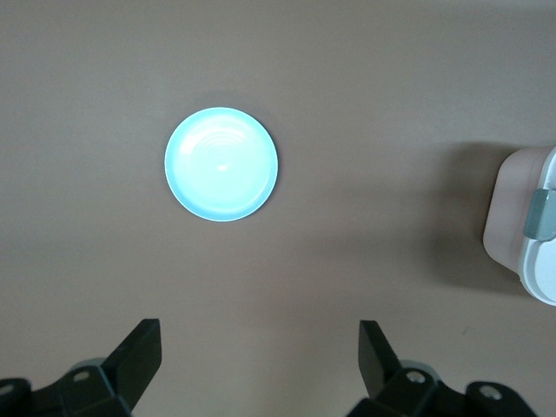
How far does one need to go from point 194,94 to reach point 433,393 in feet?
1.806

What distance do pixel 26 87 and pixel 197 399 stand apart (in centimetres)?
62.8

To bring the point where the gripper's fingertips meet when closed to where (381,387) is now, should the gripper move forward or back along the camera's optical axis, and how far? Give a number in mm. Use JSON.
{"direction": "back", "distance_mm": 49}

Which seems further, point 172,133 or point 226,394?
point 226,394

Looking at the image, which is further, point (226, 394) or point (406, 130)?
point (226, 394)

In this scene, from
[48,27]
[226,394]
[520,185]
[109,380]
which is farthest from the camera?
[226,394]

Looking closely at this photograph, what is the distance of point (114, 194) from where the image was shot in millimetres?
579

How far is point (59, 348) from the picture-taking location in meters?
0.625

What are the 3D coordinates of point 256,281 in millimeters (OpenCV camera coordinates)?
(-43, 122, 601)

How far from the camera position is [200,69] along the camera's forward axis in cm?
54.7

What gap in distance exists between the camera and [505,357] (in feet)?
2.033

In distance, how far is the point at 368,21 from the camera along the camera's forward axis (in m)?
0.532

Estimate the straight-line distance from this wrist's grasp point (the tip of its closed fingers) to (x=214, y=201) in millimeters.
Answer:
431

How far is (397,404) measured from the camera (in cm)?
9.0

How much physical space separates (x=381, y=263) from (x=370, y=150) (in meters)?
0.198

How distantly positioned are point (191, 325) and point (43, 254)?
29.3 cm

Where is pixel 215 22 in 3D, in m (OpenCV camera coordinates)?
(-0.104, -0.304, 0.535)

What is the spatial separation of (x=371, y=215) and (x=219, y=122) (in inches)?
11.84

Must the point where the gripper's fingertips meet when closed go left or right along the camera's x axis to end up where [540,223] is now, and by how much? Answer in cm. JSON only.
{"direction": "right", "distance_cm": 34.0}

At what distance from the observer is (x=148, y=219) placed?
58.6 cm

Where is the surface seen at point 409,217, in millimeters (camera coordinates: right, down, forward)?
(223, 9, 581)

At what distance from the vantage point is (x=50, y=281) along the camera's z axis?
604 mm

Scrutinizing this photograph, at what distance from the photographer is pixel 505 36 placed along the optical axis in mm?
533

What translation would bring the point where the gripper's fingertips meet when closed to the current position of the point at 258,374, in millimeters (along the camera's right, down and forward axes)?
(-32, 243, 465)

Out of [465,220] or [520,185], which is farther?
[465,220]

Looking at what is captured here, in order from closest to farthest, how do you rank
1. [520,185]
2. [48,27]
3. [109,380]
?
[109,380] < [520,185] < [48,27]

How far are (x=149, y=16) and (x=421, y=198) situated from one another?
0.538m
